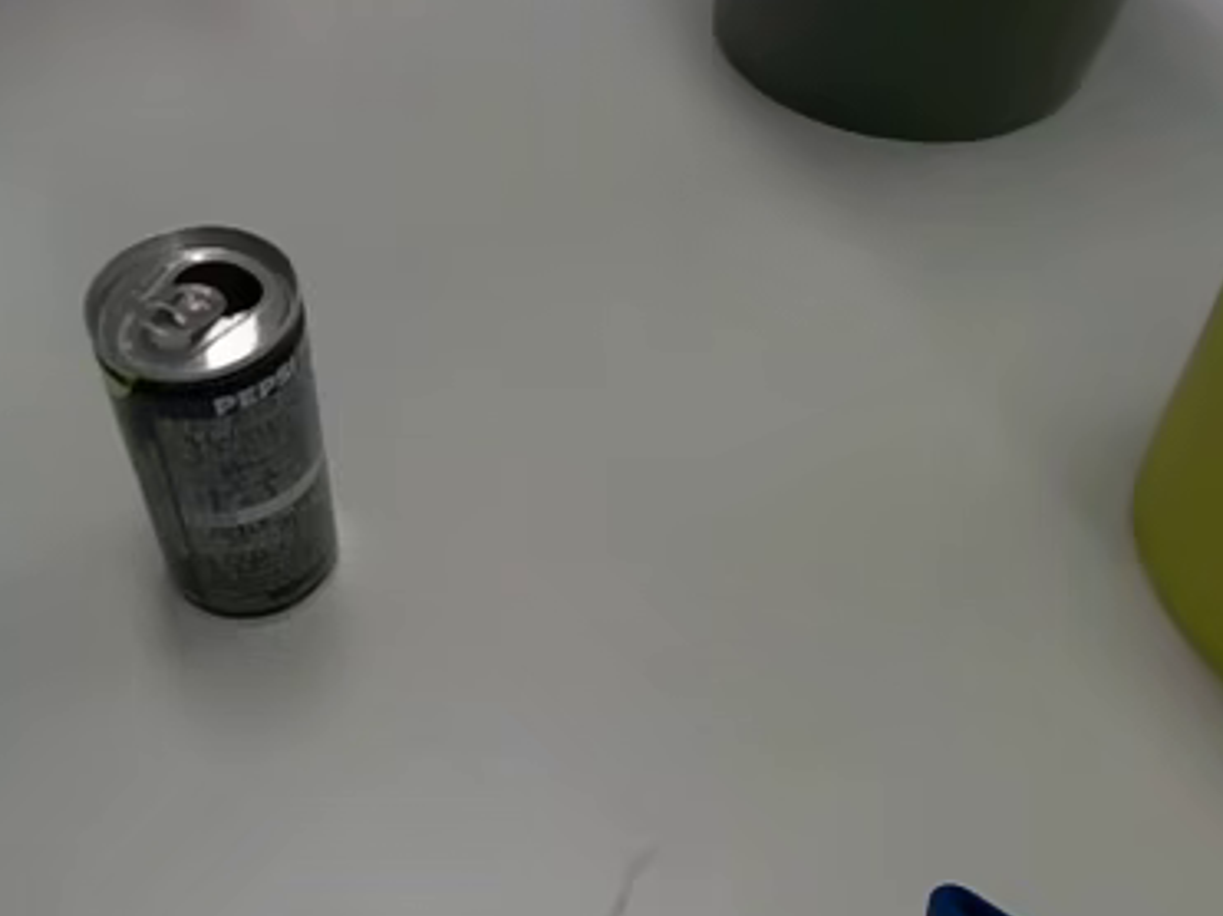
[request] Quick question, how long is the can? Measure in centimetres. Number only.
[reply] 10.8
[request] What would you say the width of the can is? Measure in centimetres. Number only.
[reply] 4.8
